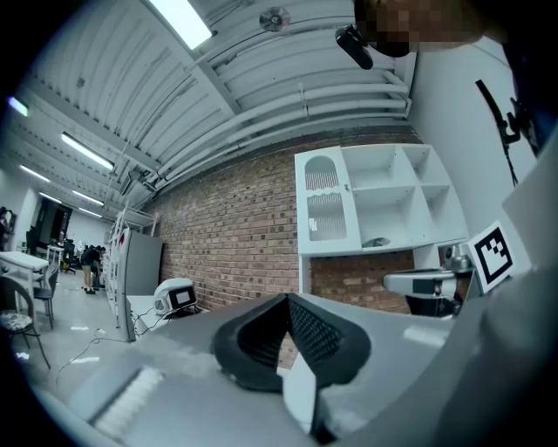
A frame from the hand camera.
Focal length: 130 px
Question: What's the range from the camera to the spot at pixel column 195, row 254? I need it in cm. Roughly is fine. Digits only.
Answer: 131

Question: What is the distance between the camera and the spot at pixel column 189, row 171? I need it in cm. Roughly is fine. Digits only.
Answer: 163

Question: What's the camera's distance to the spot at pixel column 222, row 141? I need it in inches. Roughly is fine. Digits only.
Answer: 50

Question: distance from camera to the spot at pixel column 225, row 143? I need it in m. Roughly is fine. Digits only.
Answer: 1.29

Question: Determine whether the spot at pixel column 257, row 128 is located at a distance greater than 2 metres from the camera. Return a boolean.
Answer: False

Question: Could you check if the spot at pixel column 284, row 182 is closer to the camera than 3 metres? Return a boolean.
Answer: True

